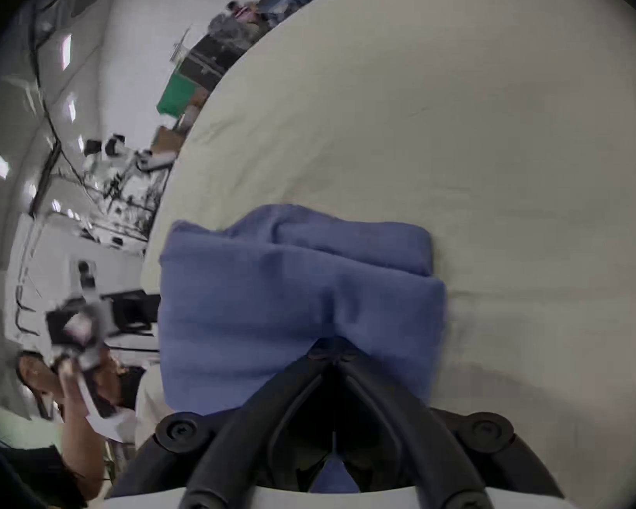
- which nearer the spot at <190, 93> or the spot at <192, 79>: spot at <192, 79>
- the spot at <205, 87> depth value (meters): 3.69
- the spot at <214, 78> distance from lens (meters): 3.48
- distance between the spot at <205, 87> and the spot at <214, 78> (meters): 0.35
